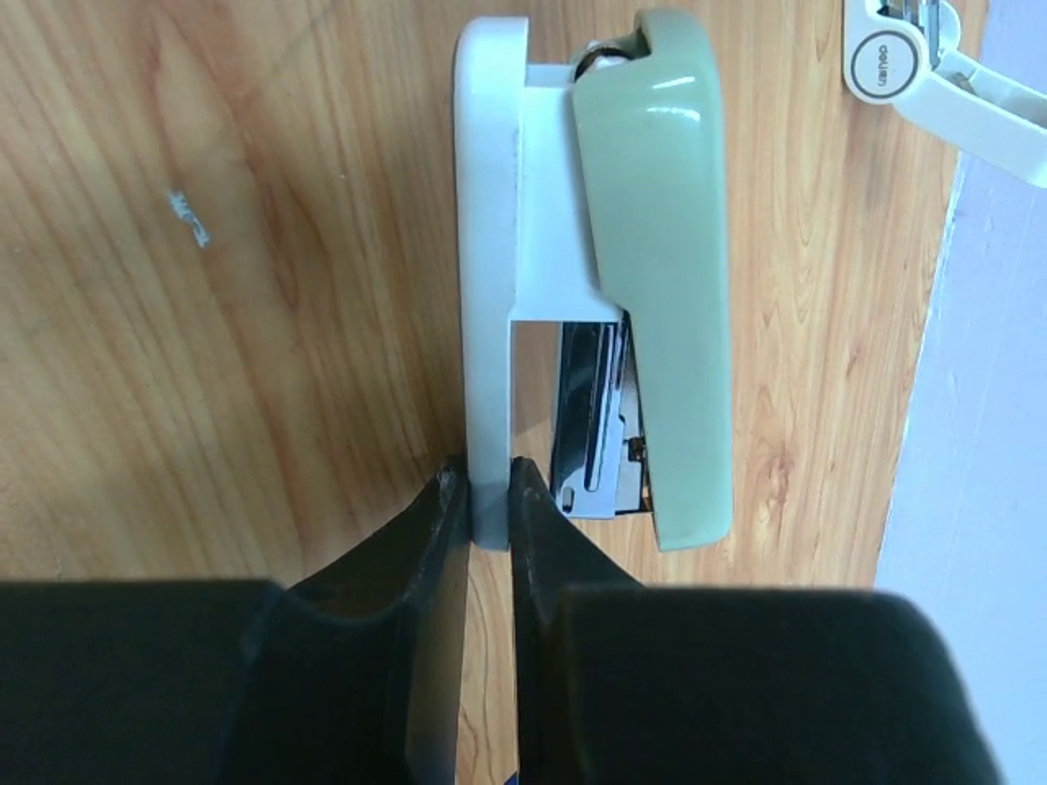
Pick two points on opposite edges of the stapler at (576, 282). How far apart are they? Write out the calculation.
Actual size: about 4.2 cm
Endpoints: (460, 287), (726, 277)
Size in pixels = sqrt((726 - 460)^2 + (287 - 277)^2) = 266 px
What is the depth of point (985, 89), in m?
0.21
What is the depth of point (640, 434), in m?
0.13
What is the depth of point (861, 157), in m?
0.25
